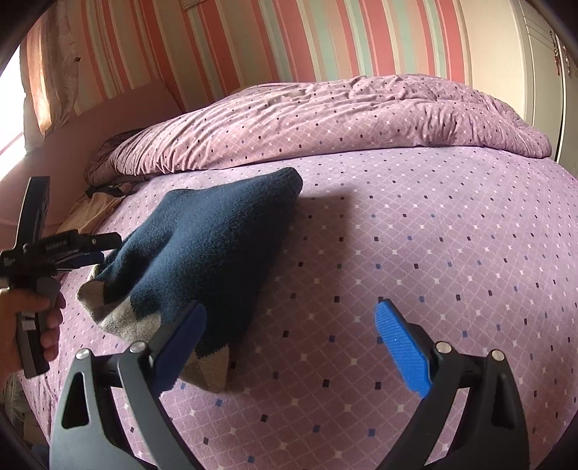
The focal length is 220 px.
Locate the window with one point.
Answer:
(11, 119)

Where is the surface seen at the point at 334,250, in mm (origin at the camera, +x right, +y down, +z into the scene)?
(63, 17, 307)

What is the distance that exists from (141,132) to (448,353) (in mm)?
1127

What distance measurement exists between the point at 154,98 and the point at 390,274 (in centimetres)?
182.5

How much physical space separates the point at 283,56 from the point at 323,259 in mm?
1440

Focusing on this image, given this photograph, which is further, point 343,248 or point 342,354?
point 343,248

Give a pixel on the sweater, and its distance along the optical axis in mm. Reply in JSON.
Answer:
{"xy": [213, 250], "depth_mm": 230}

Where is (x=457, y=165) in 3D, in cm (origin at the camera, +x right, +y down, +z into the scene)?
(39.7, -17.2, 39.6)

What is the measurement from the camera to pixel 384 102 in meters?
0.520

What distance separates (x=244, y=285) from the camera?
0.235m

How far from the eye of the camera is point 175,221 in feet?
0.974

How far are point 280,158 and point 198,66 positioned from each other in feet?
4.519

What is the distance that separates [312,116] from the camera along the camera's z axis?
527mm

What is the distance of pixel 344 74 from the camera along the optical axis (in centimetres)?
110.4

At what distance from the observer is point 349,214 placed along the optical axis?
0.355 metres

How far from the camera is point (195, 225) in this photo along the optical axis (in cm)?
26.5

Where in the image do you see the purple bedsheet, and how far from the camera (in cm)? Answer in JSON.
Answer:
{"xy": [434, 253], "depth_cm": 26.1}

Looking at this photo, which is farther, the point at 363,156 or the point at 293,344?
the point at 363,156

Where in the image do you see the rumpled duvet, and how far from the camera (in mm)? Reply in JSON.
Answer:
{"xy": [325, 119], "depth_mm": 513}

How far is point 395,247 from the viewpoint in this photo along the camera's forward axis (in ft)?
0.936

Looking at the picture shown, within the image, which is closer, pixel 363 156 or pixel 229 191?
pixel 229 191
